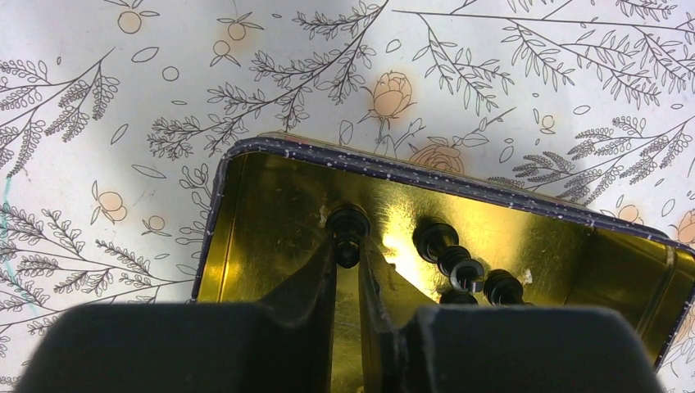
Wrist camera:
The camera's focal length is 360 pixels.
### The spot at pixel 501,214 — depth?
166 mm

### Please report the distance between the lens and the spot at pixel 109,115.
143 mm

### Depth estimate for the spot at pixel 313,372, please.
66 mm

